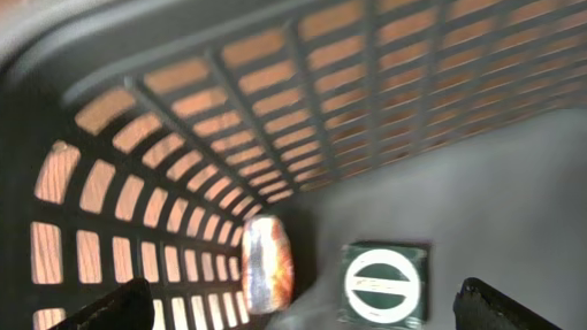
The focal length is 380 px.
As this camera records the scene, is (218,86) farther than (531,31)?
No

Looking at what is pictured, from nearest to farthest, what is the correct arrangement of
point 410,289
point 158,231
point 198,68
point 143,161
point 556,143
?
point 198,68
point 143,161
point 158,231
point 410,289
point 556,143

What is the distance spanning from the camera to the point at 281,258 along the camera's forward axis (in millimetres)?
298

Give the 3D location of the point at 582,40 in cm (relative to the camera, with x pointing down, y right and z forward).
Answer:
(-8.0, 18.7, 23.6)

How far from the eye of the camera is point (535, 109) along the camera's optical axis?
0.315 m

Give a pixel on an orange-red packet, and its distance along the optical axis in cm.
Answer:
(267, 263), 29.3 cm

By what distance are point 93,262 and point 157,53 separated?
0.101 meters

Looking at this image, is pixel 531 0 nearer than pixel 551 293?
Yes

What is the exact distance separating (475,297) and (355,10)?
12.8 cm

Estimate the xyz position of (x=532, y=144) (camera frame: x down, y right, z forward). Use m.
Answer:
(-0.019, 0.216, 0.331)

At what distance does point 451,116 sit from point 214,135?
0.591 ft

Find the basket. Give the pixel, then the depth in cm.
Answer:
[274, 99], 20.6 cm

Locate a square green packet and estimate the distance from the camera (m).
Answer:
[386,286], 0.293 m

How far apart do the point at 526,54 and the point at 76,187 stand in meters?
0.266

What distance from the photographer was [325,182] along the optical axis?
0.332 metres

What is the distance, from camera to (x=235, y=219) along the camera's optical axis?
12.38 inches

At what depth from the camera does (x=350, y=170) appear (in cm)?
32.3

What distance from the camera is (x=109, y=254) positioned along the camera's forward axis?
0.610ft

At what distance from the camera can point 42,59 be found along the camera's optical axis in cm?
13.7

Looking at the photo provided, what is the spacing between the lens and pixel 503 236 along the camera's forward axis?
313mm
